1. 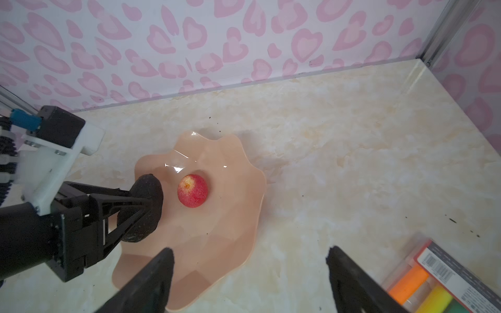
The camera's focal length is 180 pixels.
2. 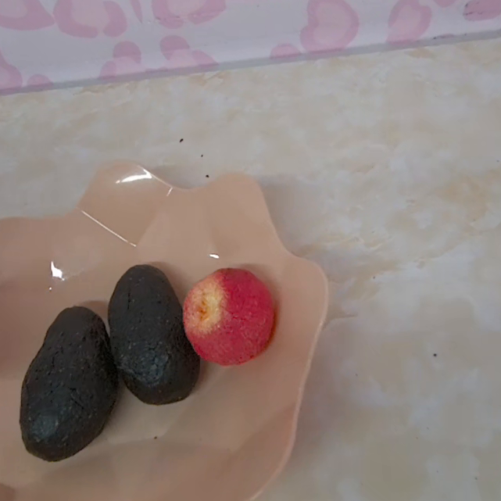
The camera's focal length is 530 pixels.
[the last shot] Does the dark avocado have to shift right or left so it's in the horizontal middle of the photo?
right
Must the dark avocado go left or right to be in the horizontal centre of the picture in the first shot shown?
right
